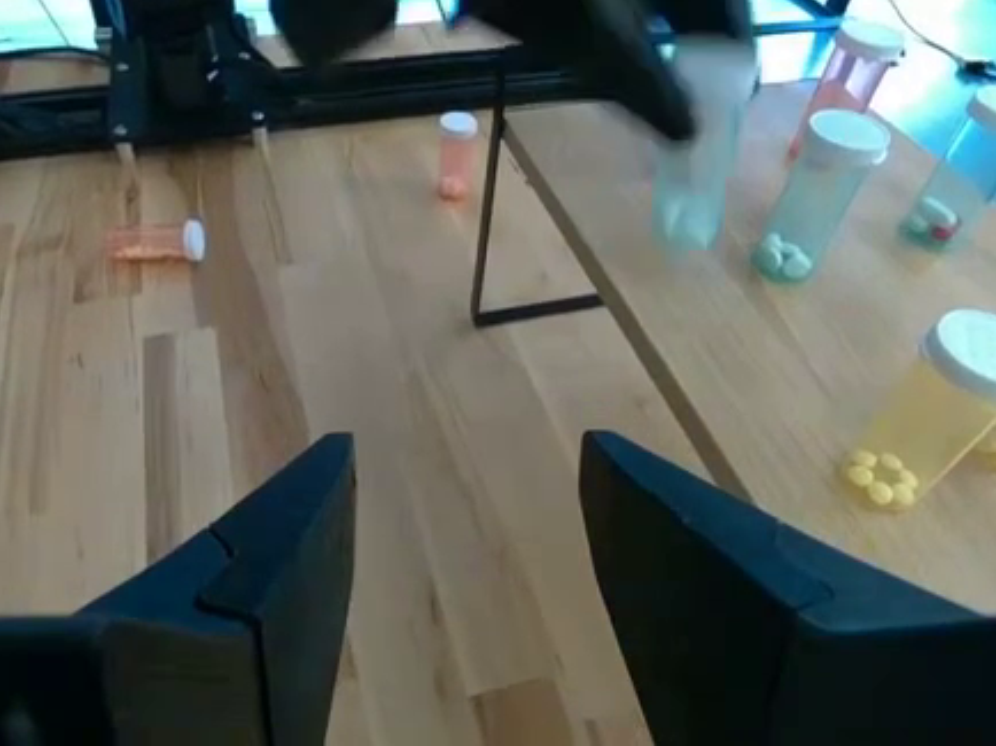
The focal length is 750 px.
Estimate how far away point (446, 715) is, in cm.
31.4
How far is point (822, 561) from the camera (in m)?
0.07
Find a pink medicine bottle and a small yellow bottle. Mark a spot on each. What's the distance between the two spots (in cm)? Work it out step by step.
Pink medicine bottle: at (866, 42), depth ≈ 30.9 cm
Small yellow bottle: at (983, 368), depth ≈ 17.8 cm
Gap in the image plane ≈ 14.1 cm
Depth gap = 30.9 - 17.8 = 13.1 cm
Distance = √(gap in the image plane² + depth gap²) = √(14.1² + 13.1²) = 19.2 cm
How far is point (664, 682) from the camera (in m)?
0.08
